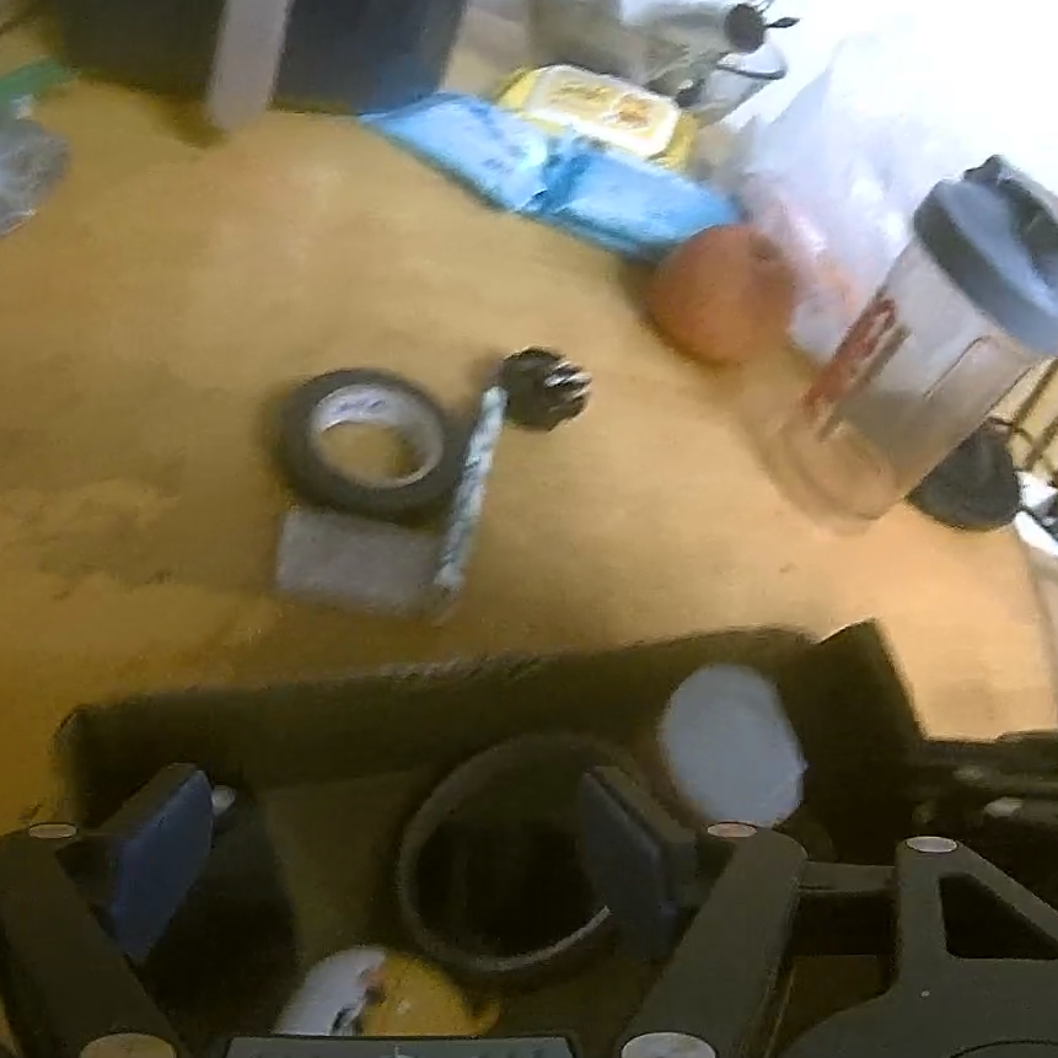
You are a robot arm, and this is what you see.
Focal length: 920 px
[request] If you cut the picture in two and binned the half with the black tape roll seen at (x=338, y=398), which half, left or right, did you bin?
1: left
2: right
[reply] 1: left
[request] Is there more horizontal room between the black tape roll and the left edge of the photo than between it and the right edge?
1: yes
2: no
[reply] 2: no
